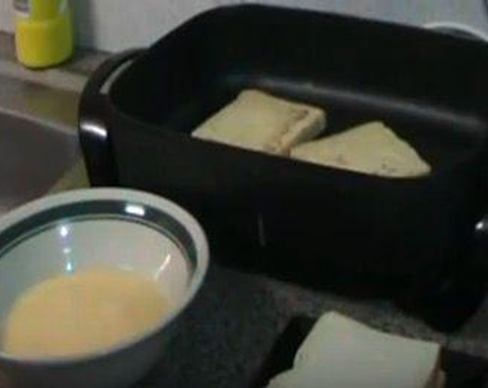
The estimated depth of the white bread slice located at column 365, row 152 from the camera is 161.4 cm.
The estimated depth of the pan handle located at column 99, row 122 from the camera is 160.7 cm.
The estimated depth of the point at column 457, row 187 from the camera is 146.1 cm.
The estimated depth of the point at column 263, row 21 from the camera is 175.7 cm.
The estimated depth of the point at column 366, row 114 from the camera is 172.9 cm.
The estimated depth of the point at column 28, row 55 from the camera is 196.1 cm.
